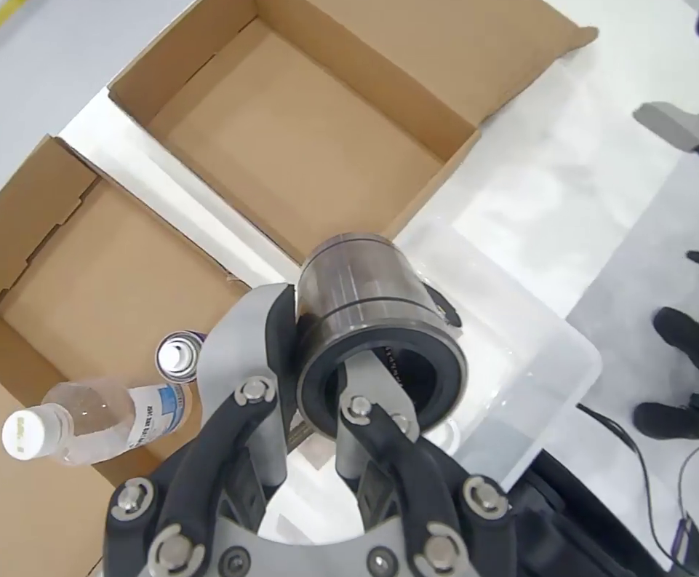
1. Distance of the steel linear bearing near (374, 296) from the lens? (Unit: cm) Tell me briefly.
11.9 centimetres.
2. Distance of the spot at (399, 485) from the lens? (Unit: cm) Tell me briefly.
7.2 centimetres.
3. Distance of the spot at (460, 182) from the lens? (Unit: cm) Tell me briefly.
41.9 centimetres.
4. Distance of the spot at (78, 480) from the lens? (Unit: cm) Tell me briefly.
27.6 centimetres.
